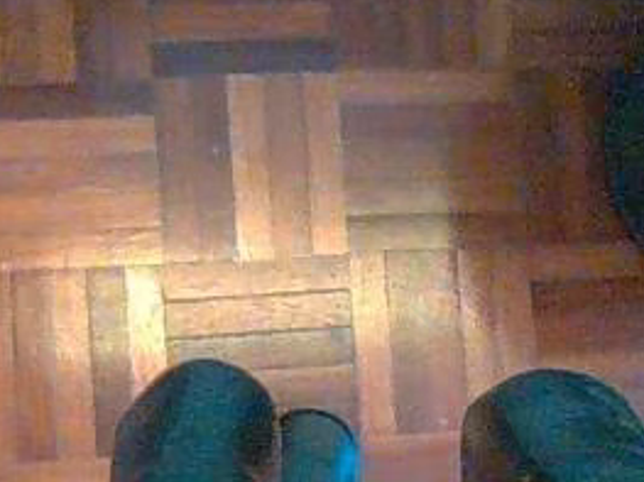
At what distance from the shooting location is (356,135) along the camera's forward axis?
0.66m

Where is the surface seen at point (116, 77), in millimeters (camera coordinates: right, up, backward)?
(-130, 102, -643)

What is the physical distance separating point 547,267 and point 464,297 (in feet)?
0.20

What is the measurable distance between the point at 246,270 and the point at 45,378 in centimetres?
14.2

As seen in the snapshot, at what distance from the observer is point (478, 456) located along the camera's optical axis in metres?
0.10

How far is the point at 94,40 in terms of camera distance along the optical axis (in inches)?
25.36

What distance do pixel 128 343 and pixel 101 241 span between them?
6.7cm

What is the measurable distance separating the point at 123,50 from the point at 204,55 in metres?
0.05

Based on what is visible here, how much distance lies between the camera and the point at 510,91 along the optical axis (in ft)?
2.25

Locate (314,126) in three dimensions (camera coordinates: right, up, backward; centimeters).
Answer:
(-0.5, 7.3, -65.8)

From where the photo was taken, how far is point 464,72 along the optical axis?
680 millimetres

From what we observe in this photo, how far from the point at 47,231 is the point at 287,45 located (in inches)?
7.67

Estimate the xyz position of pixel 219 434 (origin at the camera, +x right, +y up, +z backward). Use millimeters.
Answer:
(-9, -17, -84)

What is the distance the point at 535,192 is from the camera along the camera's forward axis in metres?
0.68

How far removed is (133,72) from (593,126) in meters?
0.31

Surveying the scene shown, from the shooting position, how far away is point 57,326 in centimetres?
61.4

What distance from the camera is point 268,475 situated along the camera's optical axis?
0.09 m

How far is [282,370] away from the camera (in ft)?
2.07
